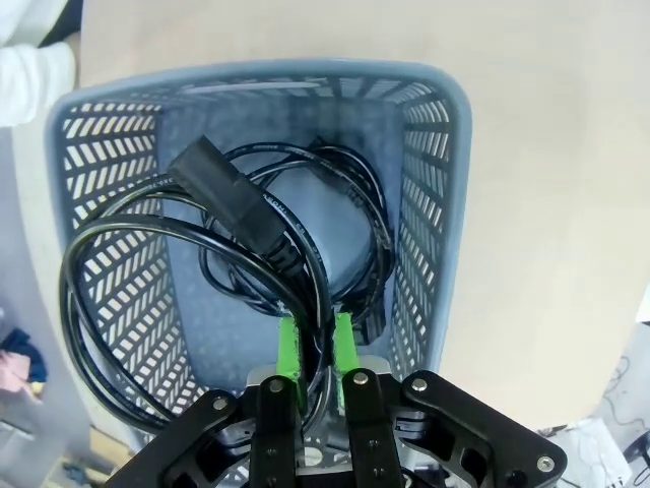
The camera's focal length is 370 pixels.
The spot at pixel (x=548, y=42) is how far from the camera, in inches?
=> about 9.1 inches
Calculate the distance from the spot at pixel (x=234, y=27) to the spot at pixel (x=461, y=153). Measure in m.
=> about 0.206 meters
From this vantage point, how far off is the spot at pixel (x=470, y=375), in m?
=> about 0.350 meters
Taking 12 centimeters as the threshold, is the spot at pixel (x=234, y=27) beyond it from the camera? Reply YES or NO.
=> YES
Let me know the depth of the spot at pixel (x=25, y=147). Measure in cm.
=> about 115.1 centimeters
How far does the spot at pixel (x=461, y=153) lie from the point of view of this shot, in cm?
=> about 15.4 centimeters
